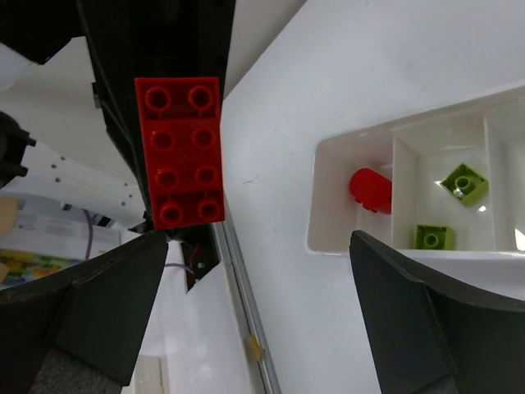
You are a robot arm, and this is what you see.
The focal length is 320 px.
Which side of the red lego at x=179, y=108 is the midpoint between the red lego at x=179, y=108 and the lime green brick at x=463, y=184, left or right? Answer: right
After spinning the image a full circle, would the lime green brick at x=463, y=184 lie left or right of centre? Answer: right
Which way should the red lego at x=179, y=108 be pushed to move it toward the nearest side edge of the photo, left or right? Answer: left
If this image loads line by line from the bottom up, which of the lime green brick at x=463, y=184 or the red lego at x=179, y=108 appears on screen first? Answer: the lime green brick
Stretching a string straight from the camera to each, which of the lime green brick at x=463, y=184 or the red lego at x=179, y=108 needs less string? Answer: the red lego
